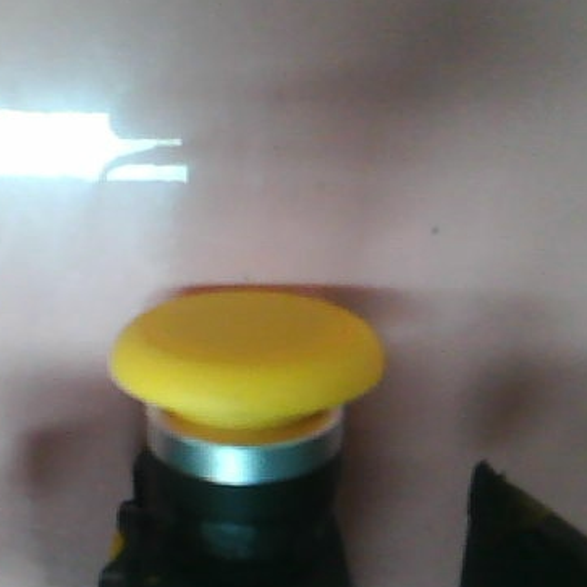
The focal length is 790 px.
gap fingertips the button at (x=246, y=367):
0.03 m.
